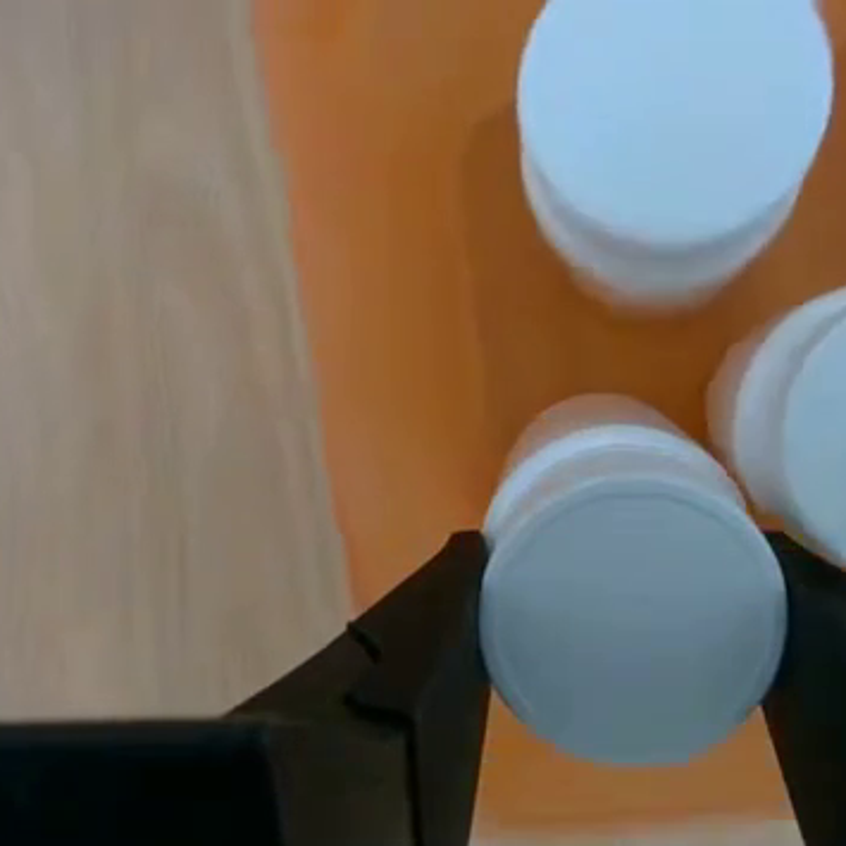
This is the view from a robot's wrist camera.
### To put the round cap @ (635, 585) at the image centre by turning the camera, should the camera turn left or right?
Right

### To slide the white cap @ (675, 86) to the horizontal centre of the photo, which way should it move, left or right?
Left

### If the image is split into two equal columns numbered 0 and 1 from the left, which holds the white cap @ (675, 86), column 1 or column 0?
Column 1

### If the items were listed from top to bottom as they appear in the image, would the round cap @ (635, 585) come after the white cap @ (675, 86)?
Yes

